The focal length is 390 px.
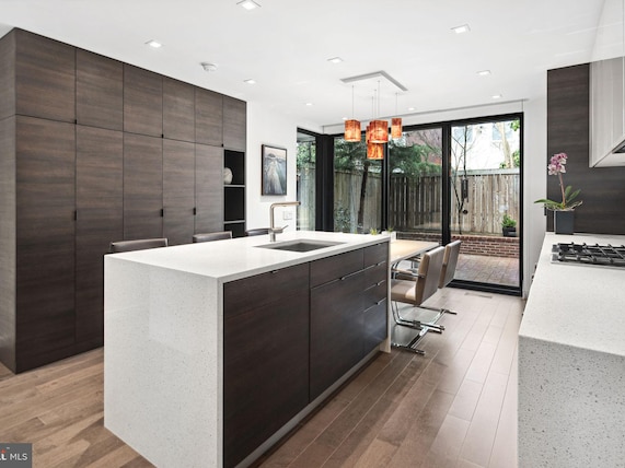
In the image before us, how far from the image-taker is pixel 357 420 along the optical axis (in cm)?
229

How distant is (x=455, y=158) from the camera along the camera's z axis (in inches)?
228

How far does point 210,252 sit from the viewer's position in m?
2.34

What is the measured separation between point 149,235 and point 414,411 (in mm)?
2899

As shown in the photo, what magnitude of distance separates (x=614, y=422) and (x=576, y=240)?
2776 mm

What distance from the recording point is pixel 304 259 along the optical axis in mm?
2168

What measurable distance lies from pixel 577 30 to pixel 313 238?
2537 millimetres

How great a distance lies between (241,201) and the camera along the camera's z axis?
5.13 metres

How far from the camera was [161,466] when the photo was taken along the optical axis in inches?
72.4

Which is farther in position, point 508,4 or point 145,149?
point 145,149

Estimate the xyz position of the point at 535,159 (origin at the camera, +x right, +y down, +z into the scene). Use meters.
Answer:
(2.84, -0.95, 5.01)

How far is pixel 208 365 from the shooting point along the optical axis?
1622 mm

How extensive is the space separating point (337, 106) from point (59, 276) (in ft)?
12.7

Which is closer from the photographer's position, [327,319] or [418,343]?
[327,319]

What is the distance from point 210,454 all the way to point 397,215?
5181mm

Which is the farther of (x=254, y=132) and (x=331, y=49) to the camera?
(x=254, y=132)

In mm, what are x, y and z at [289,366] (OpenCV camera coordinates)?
(-123, 707, 2073)

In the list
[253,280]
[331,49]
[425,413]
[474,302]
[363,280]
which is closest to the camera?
[253,280]

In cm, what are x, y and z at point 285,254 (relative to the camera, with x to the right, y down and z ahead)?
(-16, 12, 224)

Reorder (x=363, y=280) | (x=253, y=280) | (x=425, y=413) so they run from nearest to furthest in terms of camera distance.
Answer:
(x=253, y=280)
(x=425, y=413)
(x=363, y=280)

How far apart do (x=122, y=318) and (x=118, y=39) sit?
7.77 ft

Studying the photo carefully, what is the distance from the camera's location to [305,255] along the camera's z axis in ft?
7.23

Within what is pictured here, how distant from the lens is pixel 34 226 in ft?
9.87
